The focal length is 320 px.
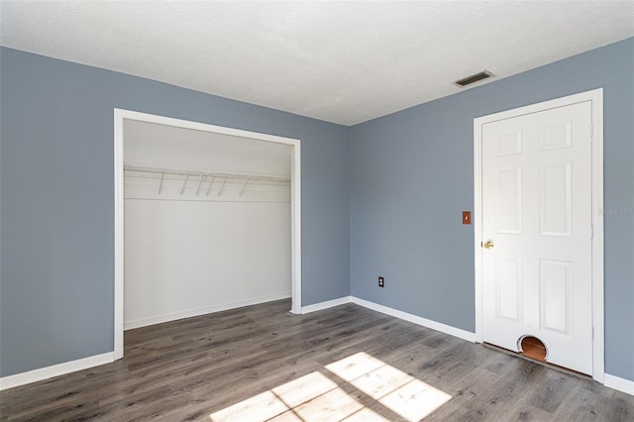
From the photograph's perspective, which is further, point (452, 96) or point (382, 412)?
point (452, 96)

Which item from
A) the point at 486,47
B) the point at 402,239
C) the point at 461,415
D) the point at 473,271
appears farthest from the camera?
the point at 402,239

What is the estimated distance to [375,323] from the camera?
12.0 ft

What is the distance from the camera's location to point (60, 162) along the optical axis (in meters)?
2.53

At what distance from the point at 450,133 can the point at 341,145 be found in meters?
1.55

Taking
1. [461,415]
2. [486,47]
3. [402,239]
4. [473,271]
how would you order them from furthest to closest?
[402,239], [473,271], [486,47], [461,415]

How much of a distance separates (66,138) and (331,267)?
3129 millimetres

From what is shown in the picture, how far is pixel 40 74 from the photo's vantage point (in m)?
2.46

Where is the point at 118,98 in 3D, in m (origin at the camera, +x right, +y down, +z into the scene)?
(-1.74, -0.98, 2.77)

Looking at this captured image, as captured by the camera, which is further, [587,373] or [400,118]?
[400,118]

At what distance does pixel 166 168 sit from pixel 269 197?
4.72 feet

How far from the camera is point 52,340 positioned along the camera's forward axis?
2.47 meters

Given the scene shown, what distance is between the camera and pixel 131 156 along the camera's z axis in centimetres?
356

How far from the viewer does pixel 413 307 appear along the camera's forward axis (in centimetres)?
368

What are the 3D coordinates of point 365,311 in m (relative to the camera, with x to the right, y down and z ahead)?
(0.62, 1.30, 4.09)

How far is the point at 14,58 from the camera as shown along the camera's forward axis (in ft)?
7.73

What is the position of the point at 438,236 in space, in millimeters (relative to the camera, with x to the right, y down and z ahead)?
(1313, 273, 3434)

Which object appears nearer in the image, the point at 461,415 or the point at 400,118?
the point at 461,415

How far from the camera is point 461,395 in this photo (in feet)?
7.25

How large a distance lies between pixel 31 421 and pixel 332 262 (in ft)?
10.3

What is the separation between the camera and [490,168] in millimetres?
2994

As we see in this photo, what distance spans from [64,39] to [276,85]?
5.31ft

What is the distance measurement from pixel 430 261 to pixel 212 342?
95.7 inches
